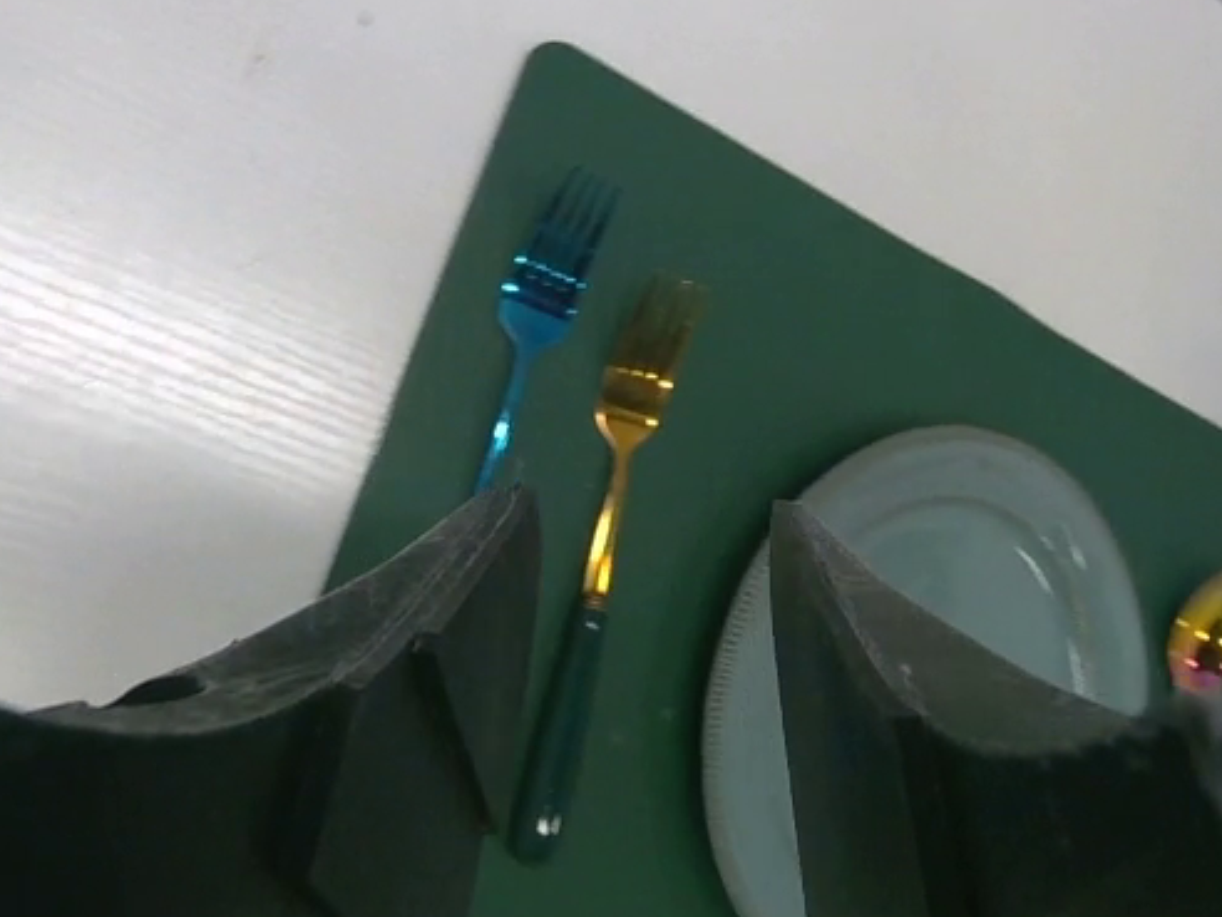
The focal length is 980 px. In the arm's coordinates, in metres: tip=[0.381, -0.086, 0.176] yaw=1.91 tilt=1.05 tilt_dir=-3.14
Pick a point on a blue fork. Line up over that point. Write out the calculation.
Blue fork: at (542, 287)
Where the gripper would land: (403, 493)
Gap right in the image ~ 0.041 m
Gap up in the image ~ 0.066 m
Image right, in the arm's axes = (cos(yaw), sin(yaw)) = (cos(1.91), sin(1.91)) = (-0.333, 0.943)
Image up, in the arm's axes = (-sin(yaw), cos(yaw)) = (-0.943, -0.333)
Move = gap right * image right + gap up * image up = 0.041 * (-0.333, 0.943) + 0.066 * (-0.943, -0.333) = (-0.076, 0.017) m
Target = tip + move = (0.381, -0.086) + (-0.076, 0.017) = (0.305, -0.069) m
Length of the move = sqrt((-0.076)**2 + 0.017**2) = 0.078 m
Already lined up (within 0.02 m)? 0.078 >= 0.02, so no
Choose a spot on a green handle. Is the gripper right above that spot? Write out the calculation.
Green handle: at (565, 719)
Where the gripper would land: (403, 493)
Gap right in the image ~ 0.052 m
Gap up in the image ~ -0.072 m
Image right, in the arm's axes = (cos(yaw), sin(yaw)) = (cos(1.91), sin(1.91)) = (-0.333, 0.943)
Image up, in the arm's axes = (-sin(yaw), cos(yaw)) = (-0.943, -0.333)
Move = gap right * image right + gap up * image up = 0.052 * (-0.333, 0.943) + (-0.072) * (-0.943, -0.333) = (0.051, 0.073) m
Target = tip + move = (0.381, -0.086) + (0.051, 0.073) = (0.432, -0.013) m
Length of the move = sqrt(0.051**2 + 0.073**2) = 0.089 m
Lined up (within 0.02 m)? 0.089 >= 0.02, so no
